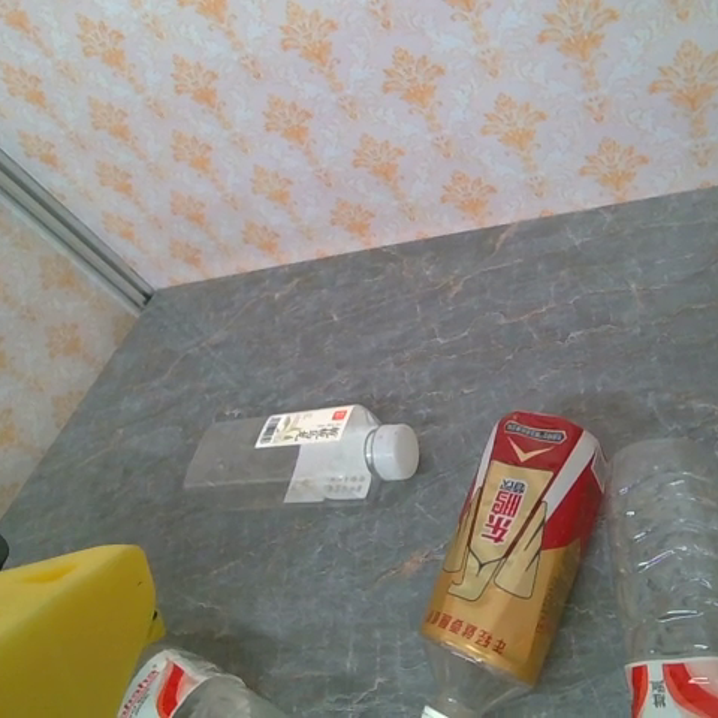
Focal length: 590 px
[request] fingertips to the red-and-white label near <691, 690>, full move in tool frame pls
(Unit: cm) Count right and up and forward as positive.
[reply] [+10.1, -15.2, +8.2]
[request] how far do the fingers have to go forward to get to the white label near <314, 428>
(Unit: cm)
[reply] 30.7
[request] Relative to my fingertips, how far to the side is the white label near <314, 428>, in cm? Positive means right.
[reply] -9.6
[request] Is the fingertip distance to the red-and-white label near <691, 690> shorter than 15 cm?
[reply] no
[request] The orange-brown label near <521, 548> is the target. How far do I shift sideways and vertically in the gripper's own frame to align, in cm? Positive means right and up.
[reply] [+4.2, -15.1]
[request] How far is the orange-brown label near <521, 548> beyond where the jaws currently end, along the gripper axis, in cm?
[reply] 16.0
